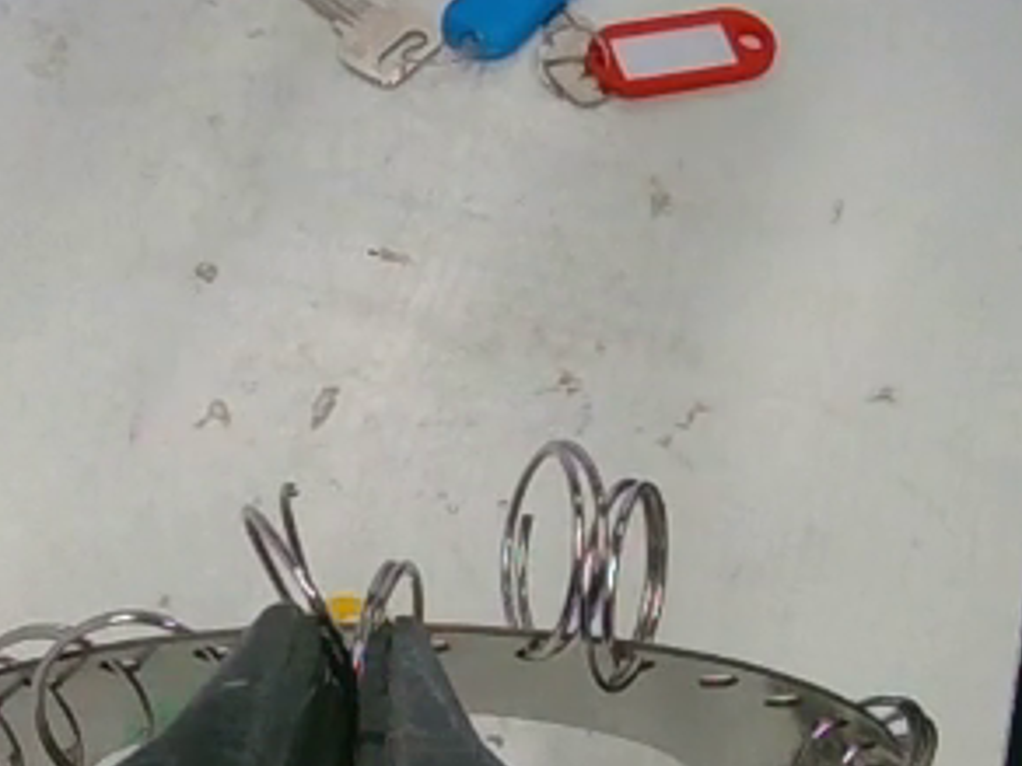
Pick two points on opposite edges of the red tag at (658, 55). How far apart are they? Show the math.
Actual span ≈ 4.9 cm
Endpoints: (589, 66), (776, 39)
Apparent span = √((776 − 589)² + (66 − 39)²) = 189 px
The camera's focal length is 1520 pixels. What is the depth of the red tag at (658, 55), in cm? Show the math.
Distance from the camera = focal length × actual span ÷ apparent span = 1520 × 4.9 ÷ 189 = 39.4 cm
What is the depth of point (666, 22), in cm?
38.3
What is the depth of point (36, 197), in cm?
36.1
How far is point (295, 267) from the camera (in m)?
0.353
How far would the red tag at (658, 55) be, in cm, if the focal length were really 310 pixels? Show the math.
Distance from the camera = focal length × actual span ÷ apparent span = 310 × 4.9 ÷ 189 = 8.0 cm
